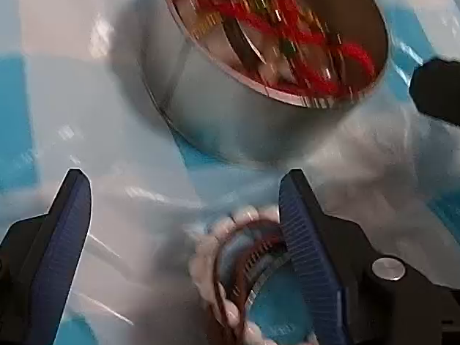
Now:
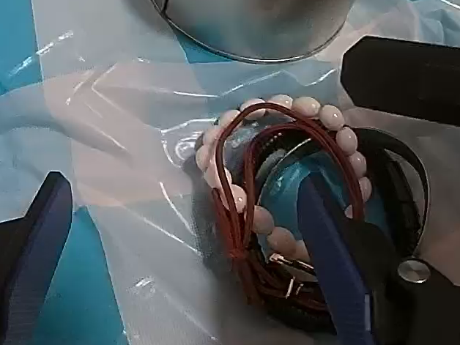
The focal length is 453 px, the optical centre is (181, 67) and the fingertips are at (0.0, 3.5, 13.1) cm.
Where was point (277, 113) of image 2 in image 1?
[270, 227]
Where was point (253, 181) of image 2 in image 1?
[245, 295]
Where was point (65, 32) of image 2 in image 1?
[61, 129]
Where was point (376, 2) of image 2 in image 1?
[370, 106]
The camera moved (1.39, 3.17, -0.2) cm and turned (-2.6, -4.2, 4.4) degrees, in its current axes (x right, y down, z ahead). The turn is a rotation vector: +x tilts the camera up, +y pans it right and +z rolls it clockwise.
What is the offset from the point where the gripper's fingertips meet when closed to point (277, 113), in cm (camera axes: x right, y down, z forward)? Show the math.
In image 1: (270, 227)
Lens distortion: too large to triangulate
Depth by eye ~ 16.0 cm
Right of the camera = (x - centre x) * depth / focal length = (277 - 181) * 16.0 / 453 = 3.4 cm
Down from the camera = (y - centre y) * depth / focal length = (113 - 67) * 16.0 / 453 = 1.6 cm
From the fingertips = (right, down, depth) - fingertips = (3.4, 1.6, 16.0) - (0.0, 3.5, 13.1) = (3.4, -1.9, 2.9) cm
Between the fingers? no
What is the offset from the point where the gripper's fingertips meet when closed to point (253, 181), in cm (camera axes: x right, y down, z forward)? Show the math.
In image 1: (245, 295)
Lens distortion: too large to triangulate
Depth by eye ~ 13.9 cm
Right of the camera = (x - centre x) * depth / focal length = (253 - 181) * 13.9 / 453 = 2.2 cm
Down from the camera = (y - centre y) * depth / focal length = (181 - 67) * 13.9 / 453 = 3.5 cm
From the fingertips = (right, down, depth) - fingertips = (2.2, 3.5, 13.9) - (0.0, 3.5, 13.1) = (2.2, 0.0, 0.8) cm
Between the fingers? maybe
